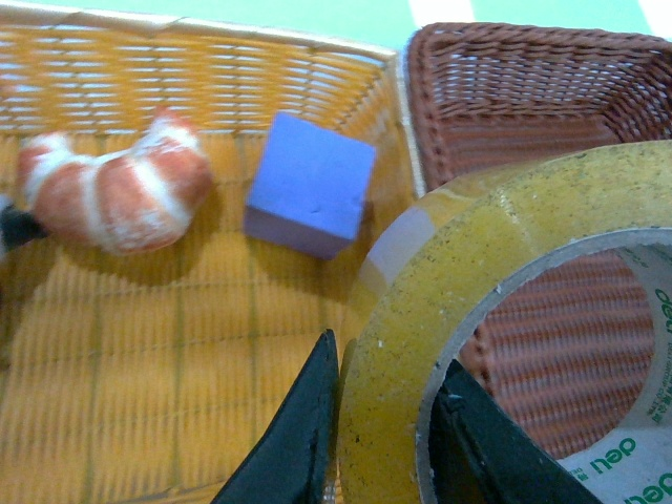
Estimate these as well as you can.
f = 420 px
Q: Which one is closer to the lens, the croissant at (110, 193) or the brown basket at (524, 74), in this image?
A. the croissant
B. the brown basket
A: A
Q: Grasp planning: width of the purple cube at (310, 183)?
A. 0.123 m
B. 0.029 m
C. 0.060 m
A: C
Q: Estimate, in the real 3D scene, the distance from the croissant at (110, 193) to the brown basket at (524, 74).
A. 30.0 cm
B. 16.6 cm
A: A
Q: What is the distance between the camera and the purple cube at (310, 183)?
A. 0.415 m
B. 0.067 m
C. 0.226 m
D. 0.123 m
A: C
